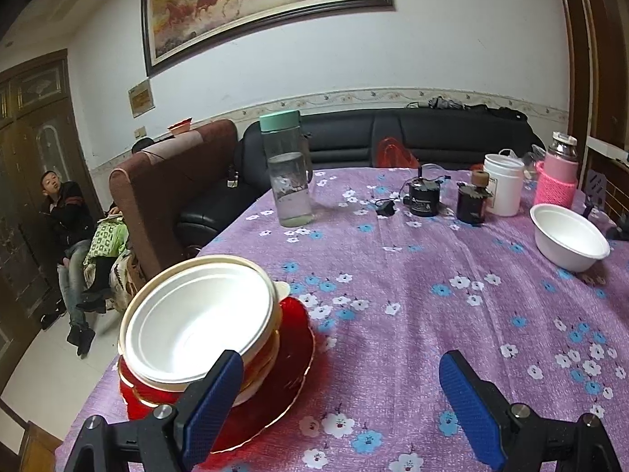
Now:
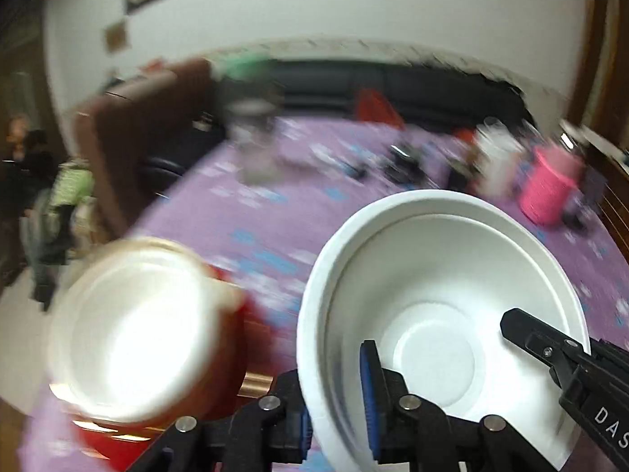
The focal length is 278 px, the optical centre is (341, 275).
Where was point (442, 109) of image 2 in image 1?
[455, 148]
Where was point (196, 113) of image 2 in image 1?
[223, 171]
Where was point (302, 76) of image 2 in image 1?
[321, 130]
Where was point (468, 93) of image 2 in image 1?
[476, 128]
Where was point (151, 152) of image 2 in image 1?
[185, 208]
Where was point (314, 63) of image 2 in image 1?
[331, 117]
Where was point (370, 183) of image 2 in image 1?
[395, 217]
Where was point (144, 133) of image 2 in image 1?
[177, 189]
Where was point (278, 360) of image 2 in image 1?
[327, 360]
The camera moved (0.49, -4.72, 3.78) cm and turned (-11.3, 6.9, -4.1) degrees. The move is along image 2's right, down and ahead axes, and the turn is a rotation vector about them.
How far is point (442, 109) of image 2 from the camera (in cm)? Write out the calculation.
Same point in image 1: (455, 148)
Lens distortion: too large to triangulate
Depth by eye ~ 120.6 cm
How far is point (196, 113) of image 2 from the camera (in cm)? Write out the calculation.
Same point in image 1: (223, 171)
Lens distortion: too large to triangulate
Depth by eye ~ 130.7 cm
